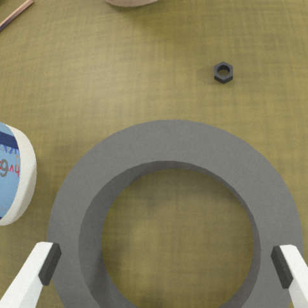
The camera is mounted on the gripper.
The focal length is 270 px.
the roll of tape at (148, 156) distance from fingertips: 4.1 cm.
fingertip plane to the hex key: 14.3 cm.
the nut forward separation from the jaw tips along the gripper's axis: 7.8 cm.
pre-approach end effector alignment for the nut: 2.8 cm to the right / 5.0 cm up.
